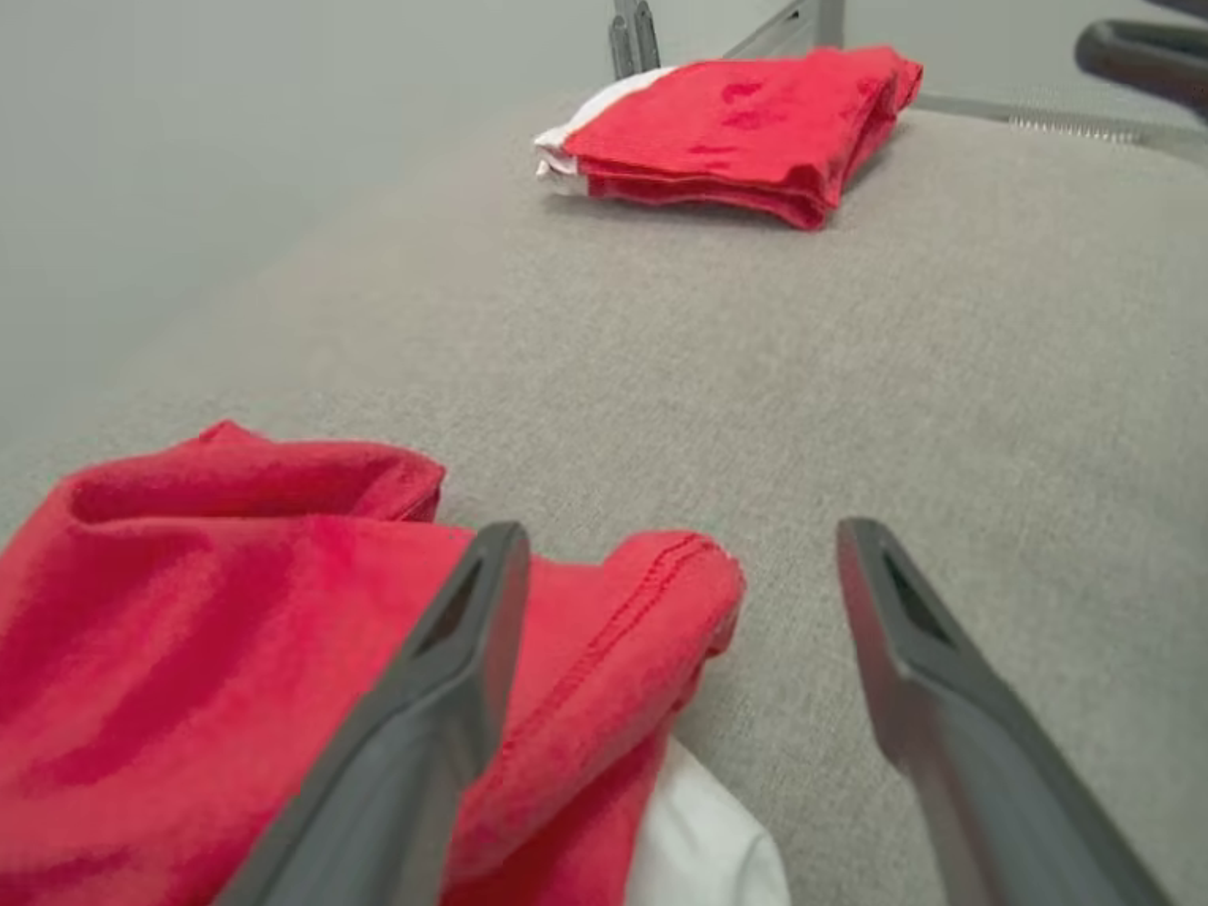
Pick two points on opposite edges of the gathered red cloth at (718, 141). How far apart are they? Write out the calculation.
True span: about 16.3 cm
Opposite edges: (563, 147), (887, 136)
Apparent span = sqrt((887 - 563)^2 + (147 - 136)^2) = 324 px
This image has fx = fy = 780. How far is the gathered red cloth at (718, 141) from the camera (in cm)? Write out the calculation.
Distance = focal length * true span / apparent span = 780 * 16.3 / 324 = 39.2 cm
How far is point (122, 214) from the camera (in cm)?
62.3
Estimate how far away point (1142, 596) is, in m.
0.224
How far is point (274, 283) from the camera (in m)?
0.395
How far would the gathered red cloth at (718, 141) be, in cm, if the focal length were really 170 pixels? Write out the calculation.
Distance = focal length * true span / apparent span = 170 * 16.3 / 324 = 8.6 cm
